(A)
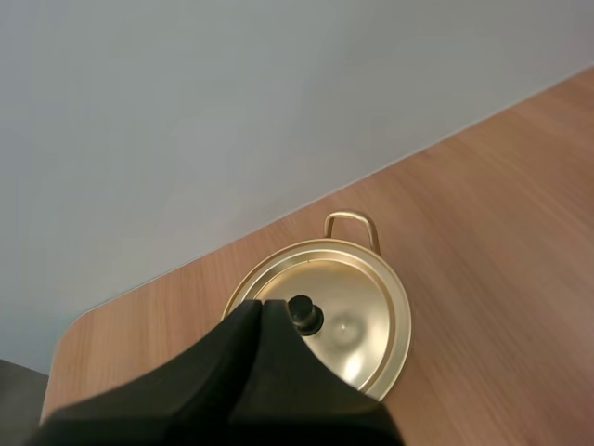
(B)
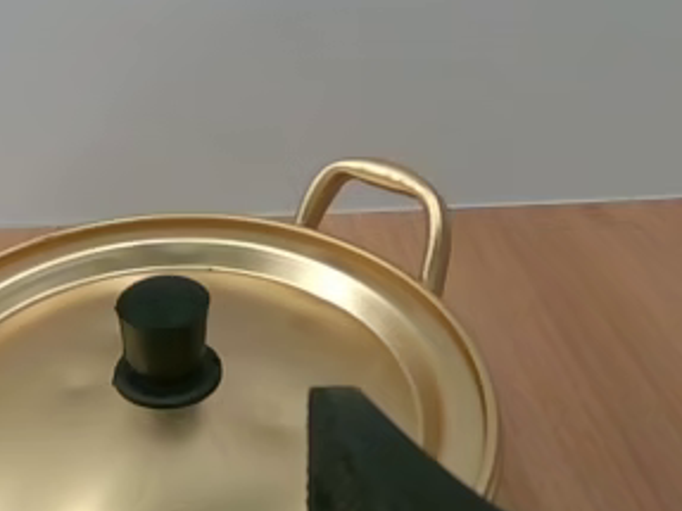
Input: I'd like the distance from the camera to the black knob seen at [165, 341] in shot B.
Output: Somewhere near 21.7 cm.
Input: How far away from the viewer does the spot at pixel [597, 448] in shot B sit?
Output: 32.9 cm or so.
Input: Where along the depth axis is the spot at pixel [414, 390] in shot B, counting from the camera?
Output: Close to 24.9 cm.
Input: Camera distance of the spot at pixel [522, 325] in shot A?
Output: Approximately 30.8 cm.
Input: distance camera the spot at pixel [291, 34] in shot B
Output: Close to 39.9 cm.
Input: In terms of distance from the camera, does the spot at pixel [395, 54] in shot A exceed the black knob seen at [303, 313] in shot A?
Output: Yep
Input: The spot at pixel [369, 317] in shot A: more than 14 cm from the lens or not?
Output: Yep
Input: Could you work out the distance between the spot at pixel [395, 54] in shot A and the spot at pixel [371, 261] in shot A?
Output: It's about 22.1 cm.
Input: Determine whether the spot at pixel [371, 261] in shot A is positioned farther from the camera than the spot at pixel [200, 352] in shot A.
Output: Yep
